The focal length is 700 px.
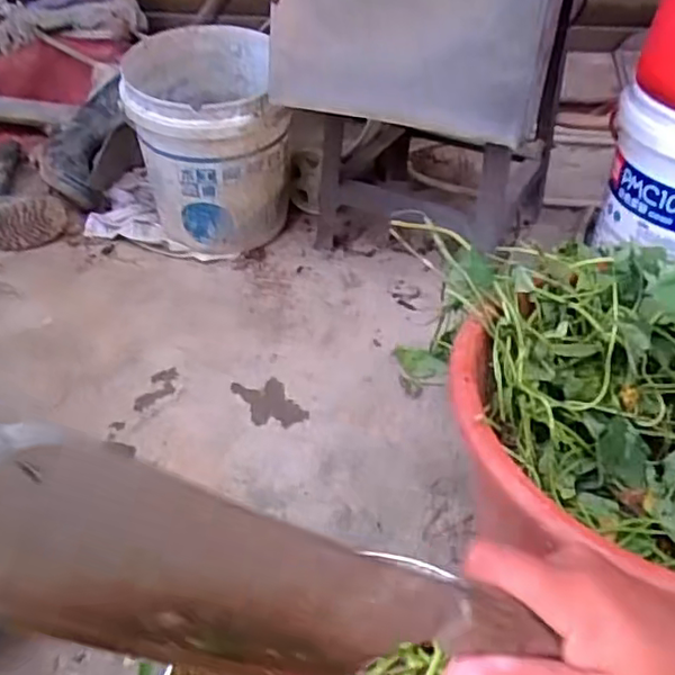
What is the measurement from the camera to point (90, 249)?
124.7cm

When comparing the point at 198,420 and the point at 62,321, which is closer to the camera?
the point at 198,420

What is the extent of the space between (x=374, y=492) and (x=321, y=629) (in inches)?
26.79

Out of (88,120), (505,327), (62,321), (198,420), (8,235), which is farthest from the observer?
(88,120)

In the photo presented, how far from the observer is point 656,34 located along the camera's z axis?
1.002 m

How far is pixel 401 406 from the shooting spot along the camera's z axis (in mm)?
1038

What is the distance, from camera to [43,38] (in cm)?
144.0

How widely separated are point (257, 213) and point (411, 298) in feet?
1.007

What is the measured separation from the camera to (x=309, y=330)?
44.53 inches

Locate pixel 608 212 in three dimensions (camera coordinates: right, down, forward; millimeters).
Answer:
(449, -208, 1167)

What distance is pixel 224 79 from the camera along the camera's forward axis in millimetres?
1221

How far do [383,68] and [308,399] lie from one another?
47.7cm

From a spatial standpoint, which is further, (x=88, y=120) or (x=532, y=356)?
(x=88, y=120)

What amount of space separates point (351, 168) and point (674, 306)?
2.439 feet

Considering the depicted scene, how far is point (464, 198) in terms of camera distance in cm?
148.2

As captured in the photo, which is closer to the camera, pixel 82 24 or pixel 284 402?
pixel 284 402

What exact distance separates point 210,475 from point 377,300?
441mm

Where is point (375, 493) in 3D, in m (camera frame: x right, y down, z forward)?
(0.049, 0.204, 0.922)

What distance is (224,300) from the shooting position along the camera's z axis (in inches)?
46.53

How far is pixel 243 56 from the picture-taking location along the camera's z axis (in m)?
1.187

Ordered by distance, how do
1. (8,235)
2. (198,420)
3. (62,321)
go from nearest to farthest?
(198,420), (62,321), (8,235)

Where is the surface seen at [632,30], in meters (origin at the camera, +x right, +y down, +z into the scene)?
(0.774, -0.804, 1.846)

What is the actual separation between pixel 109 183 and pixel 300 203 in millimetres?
374
